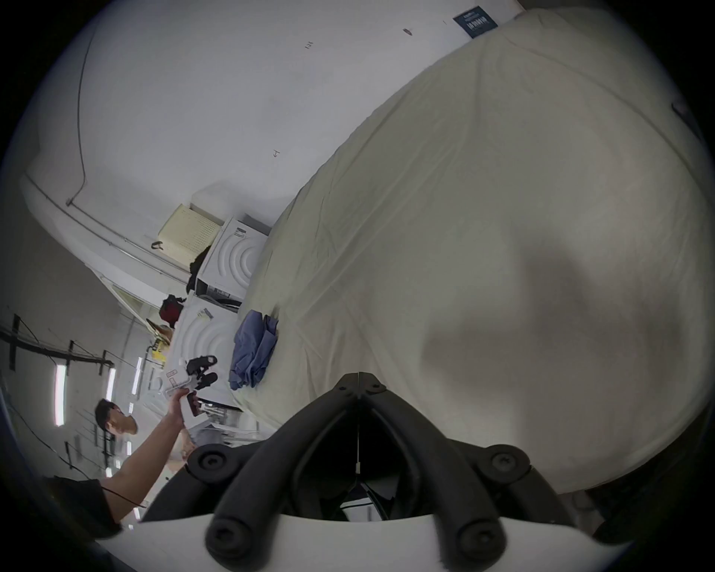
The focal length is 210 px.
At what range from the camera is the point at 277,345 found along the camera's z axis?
0.423 metres

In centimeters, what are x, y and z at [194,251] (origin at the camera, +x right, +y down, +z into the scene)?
(-122.7, -26.4, 126.9)

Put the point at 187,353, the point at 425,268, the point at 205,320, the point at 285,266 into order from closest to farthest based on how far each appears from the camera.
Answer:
the point at 425,268 < the point at 285,266 < the point at 187,353 < the point at 205,320

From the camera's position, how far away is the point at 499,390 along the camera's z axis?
4.11 inches

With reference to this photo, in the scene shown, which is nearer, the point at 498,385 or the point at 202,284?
the point at 498,385

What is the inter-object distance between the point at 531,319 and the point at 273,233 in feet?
4.236

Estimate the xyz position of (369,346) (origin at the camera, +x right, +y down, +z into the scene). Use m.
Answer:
(0.013, 0.062, 0.211)

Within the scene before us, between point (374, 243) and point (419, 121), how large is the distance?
286 millimetres

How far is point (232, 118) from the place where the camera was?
809 mm

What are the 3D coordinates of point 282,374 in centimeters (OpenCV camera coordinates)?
(-14.1, 16.4, 35.6)

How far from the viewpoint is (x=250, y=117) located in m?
0.828

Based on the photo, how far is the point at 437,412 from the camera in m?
0.130

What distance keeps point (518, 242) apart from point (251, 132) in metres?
1.372

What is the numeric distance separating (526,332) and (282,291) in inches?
20.37

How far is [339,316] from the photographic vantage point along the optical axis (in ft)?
0.910

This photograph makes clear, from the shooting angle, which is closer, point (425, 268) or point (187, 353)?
point (425, 268)

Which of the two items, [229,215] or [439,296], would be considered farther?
[229,215]

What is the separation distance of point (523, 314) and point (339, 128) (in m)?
1.180

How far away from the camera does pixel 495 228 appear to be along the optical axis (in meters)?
0.147

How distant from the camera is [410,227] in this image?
0.756 ft

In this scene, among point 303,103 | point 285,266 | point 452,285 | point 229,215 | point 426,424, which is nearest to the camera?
point 426,424

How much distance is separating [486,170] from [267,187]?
1445mm

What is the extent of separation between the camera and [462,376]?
12.8 cm
